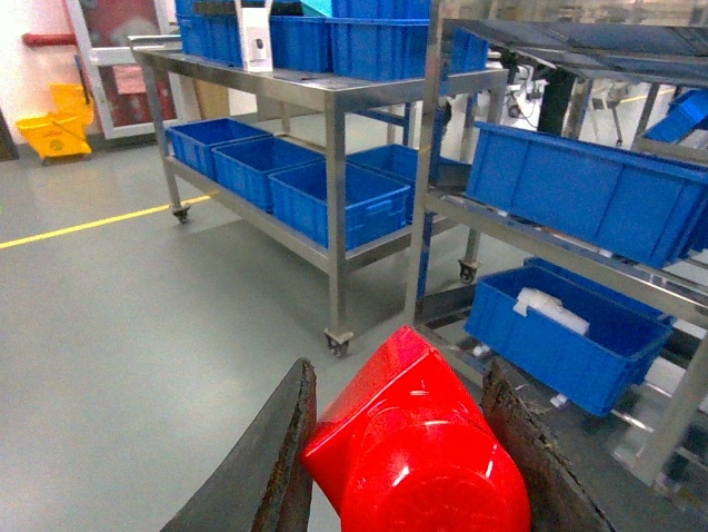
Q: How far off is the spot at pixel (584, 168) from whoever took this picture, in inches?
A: about 33.9 inches
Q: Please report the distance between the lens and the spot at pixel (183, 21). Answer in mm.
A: about 2031 millimetres
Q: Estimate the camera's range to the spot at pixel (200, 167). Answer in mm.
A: about 2117 millimetres
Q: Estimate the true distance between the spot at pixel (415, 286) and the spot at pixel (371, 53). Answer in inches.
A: about 29.0 inches
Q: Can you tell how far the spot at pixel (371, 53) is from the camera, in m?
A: about 1.391 metres
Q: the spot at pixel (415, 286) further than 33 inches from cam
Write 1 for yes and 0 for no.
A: 1
